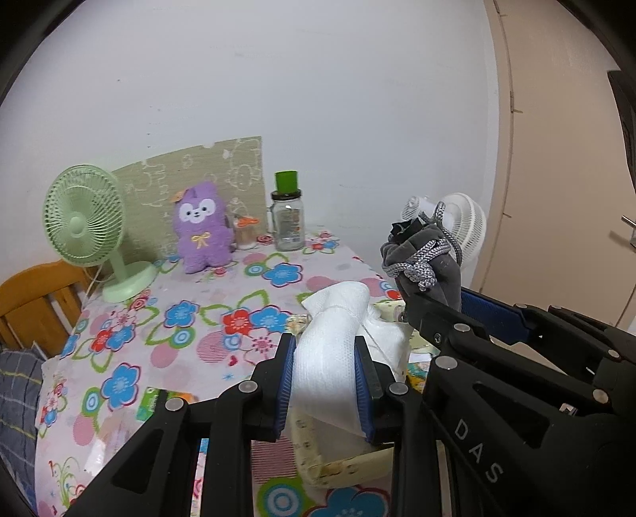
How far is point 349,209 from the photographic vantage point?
29.98 inches

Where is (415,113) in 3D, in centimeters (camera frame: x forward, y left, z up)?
(65.8, -32.8, 56.6)

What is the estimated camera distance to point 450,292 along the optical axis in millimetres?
119

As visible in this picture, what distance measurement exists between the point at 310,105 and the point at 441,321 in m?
0.67

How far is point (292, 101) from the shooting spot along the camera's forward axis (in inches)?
20.90

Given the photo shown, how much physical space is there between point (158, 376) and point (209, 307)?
166 mm

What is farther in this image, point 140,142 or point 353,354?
point 140,142

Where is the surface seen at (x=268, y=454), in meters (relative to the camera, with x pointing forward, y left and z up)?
(0.202, 0.054, -0.184)

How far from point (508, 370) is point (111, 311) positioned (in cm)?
62.6

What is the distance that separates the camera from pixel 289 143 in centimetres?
59.1

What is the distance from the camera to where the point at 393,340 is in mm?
130

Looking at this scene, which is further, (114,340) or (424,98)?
(424,98)

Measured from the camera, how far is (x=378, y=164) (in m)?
0.71

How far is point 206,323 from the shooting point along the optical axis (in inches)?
14.81

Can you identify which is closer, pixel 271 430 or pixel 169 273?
pixel 271 430

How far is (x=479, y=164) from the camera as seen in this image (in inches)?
34.01

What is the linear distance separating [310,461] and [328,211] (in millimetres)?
696
